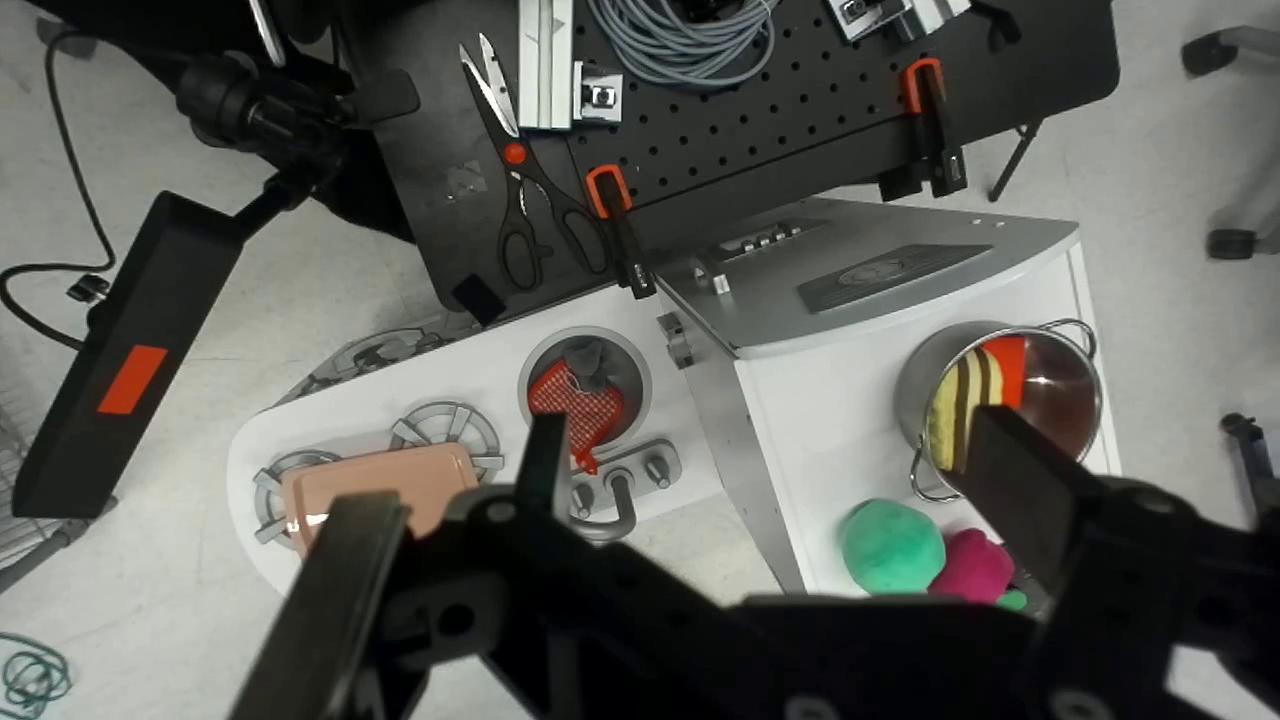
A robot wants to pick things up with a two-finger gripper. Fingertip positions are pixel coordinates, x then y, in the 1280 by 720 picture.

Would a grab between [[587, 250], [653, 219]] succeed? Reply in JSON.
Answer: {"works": true}

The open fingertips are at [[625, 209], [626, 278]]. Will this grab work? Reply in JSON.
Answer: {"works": false, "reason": "too_narrow"}

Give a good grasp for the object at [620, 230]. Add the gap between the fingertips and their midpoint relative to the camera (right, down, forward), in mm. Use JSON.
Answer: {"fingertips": [[594, 237], [643, 222]], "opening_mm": 42, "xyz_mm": [-15, -107, 601]}

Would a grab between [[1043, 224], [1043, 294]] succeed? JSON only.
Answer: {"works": false, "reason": "off_balance"}

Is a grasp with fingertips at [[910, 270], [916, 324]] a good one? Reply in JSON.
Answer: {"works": true}

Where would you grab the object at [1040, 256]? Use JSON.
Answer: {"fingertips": [[928, 254], [948, 319]]}

